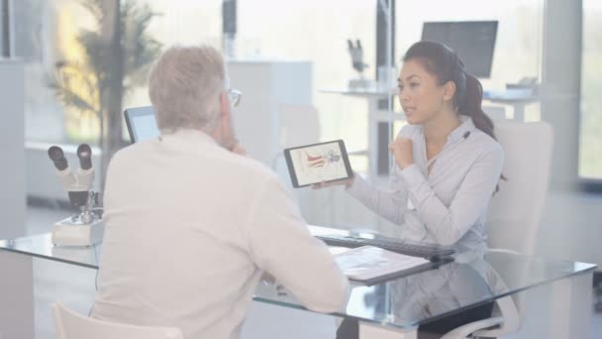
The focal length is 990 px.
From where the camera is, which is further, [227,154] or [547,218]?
[547,218]

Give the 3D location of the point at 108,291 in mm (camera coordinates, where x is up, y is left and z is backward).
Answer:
(-276, 434, -2230)

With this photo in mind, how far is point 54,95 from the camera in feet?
23.8

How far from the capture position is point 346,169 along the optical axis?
10.3 ft

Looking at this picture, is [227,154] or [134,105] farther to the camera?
[134,105]

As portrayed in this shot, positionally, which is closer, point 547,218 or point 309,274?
point 309,274

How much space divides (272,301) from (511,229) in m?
1.18

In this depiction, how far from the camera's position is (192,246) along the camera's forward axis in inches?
83.3

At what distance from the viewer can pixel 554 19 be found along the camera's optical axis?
5.00 meters

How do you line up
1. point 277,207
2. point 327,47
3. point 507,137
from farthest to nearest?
point 327,47, point 507,137, point 277,207

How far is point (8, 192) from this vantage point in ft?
20.1

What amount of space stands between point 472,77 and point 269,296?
122 cm

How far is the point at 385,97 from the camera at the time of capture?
5.54 metres

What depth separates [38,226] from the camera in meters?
7.02

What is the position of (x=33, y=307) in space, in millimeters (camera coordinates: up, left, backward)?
(-445, 863, -3188)

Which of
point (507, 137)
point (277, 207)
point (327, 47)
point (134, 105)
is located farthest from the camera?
point (134, 105)

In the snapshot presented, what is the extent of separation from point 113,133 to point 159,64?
16.5 feet

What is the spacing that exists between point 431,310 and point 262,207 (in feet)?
1.59

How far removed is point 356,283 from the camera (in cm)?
247

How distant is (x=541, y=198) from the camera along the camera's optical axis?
3217 mm

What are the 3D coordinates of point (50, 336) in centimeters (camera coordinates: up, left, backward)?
(-75, 113, -445)

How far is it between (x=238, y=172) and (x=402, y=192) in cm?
138

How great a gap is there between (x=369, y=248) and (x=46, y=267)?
11.7ft
